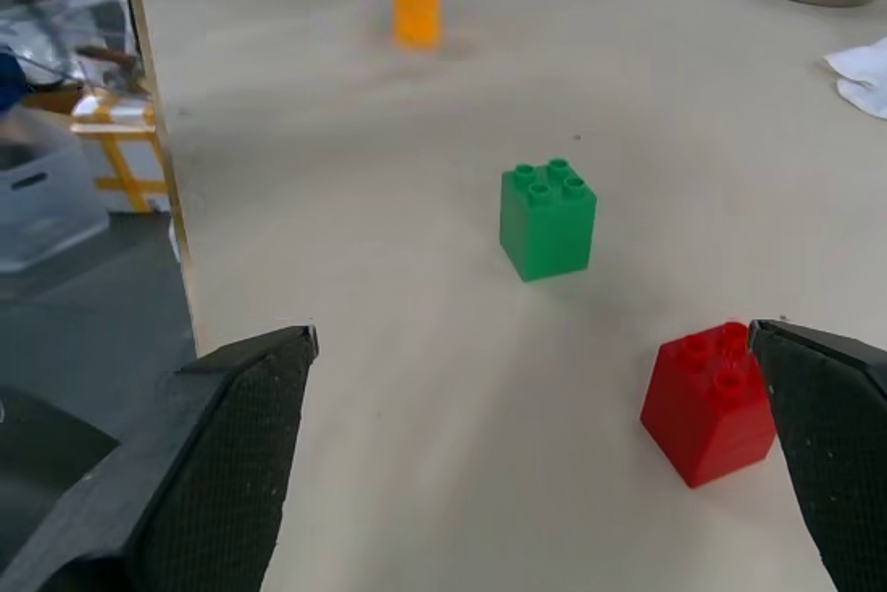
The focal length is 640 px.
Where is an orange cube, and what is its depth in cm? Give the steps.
Pixel: (415, 8)
Edges: (392, 8), (441, 8)
Apparent span = 441 - 392 = 49 px
True span ≈ 3.6 cm
Distance from the camera = focal length * true span / apparent span = 640 * 3.6 / 49 = 47.0 cm
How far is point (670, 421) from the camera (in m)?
0.202
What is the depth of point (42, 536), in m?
0.056
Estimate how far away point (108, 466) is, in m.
0.062
